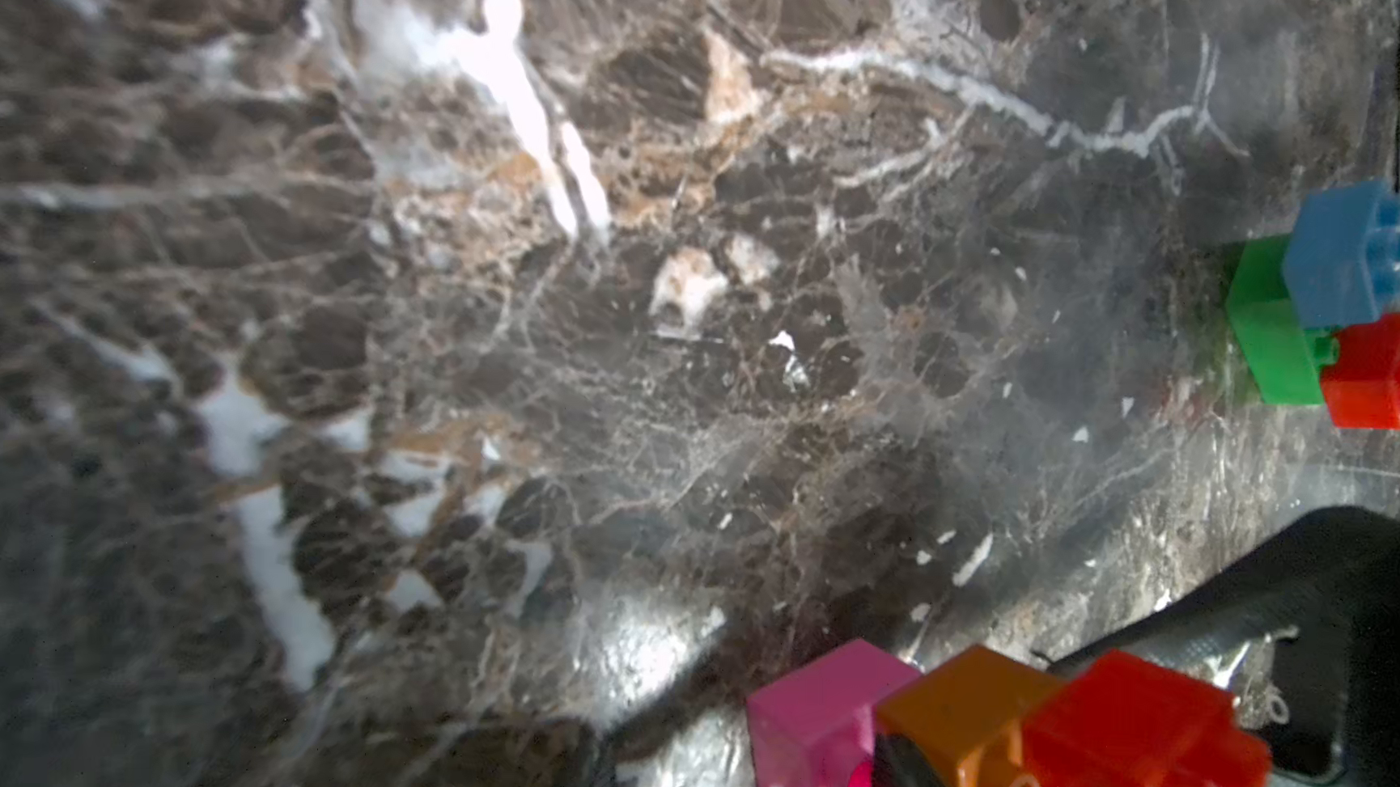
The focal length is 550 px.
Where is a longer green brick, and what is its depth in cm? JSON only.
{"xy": [1266, 333], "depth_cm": 21.6}
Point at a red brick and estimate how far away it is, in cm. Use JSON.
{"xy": [1149, 779], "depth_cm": 8.2}
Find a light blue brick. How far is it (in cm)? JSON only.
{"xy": [1342, 251], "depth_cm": 17.9}
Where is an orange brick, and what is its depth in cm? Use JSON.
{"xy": [962, 704], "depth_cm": 9.7}
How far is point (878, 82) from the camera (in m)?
0.118
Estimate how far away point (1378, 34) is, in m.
0.287
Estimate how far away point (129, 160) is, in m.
0.063
